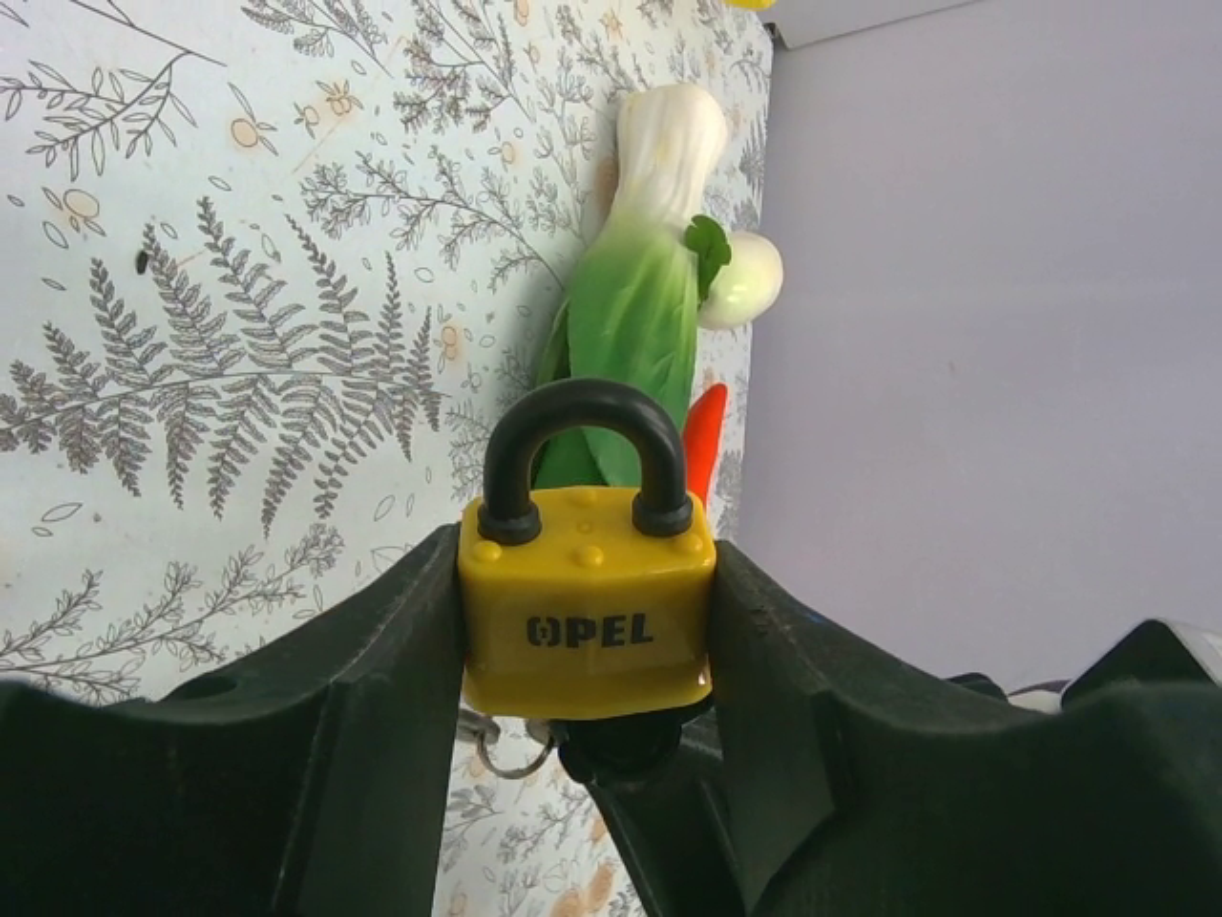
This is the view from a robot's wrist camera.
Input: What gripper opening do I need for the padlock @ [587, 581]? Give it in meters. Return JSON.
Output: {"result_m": 0.043}
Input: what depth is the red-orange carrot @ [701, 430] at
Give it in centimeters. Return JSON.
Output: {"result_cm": 47.5}
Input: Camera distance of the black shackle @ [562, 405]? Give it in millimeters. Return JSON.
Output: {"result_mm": 114}
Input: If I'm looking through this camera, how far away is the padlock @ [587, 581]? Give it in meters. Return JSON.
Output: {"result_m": 0.121}
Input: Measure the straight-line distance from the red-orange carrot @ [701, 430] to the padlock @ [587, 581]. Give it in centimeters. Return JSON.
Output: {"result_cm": 36.3}
